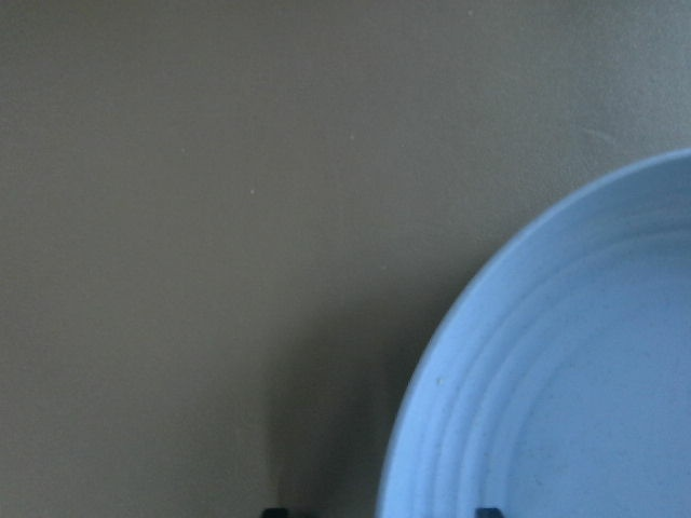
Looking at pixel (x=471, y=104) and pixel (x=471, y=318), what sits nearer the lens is pixel (x=471, y=318).
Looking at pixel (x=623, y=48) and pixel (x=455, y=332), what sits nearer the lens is pixel (x=455, y=332).
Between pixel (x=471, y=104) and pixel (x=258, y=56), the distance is three inches.
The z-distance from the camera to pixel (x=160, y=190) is six inches.
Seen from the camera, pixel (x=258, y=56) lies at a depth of six inches.
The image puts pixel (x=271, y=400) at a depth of six inches.
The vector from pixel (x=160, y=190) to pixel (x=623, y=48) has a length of seven inches.
